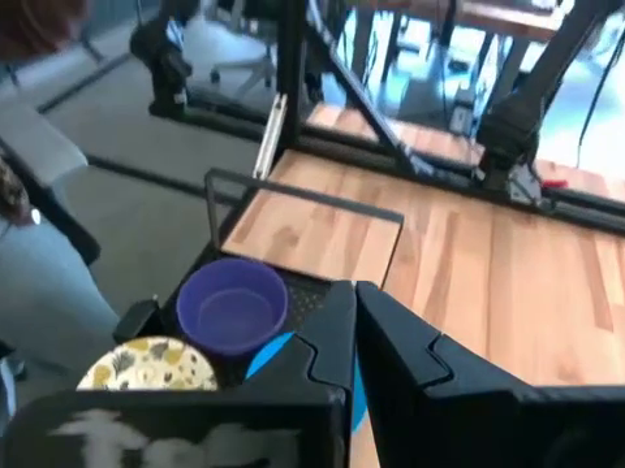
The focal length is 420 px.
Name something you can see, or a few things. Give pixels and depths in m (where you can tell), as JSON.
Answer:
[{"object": "purple bowl", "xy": [232, 306], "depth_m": 0.516}, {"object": "tray", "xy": [310, 299]}]

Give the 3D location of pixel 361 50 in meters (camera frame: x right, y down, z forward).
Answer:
(0.217, -0.813, 1.859)

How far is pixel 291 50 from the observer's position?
642 mm

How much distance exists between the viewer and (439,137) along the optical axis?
2.789 ft

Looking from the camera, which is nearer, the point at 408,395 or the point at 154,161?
the point at 408,395

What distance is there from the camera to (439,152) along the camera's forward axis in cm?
80.7

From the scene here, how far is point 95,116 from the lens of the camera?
7.456 feet

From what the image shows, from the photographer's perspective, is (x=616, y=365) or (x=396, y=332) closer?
(x=396, y=332)

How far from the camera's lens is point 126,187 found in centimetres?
185.5

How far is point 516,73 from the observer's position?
1.530 metres

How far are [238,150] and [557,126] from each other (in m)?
1.983

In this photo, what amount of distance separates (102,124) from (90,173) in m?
0.451

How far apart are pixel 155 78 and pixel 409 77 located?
7.397 ft

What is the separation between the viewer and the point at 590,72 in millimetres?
3238

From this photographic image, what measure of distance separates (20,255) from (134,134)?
61.77 inches

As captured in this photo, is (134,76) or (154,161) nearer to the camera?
(154,161)

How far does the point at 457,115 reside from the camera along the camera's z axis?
2390 mm

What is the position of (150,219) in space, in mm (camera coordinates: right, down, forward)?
(-654, -61, 1728)
